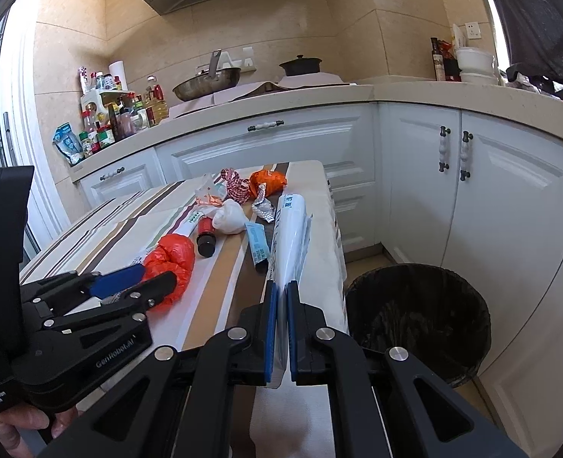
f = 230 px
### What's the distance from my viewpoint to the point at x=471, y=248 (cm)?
44.9

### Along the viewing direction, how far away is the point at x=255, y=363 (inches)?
2.7

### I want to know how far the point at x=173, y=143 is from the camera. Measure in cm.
70.3

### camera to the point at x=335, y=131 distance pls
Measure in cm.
75.9

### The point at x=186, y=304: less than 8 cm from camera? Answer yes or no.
no

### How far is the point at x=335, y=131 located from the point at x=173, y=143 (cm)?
56.2

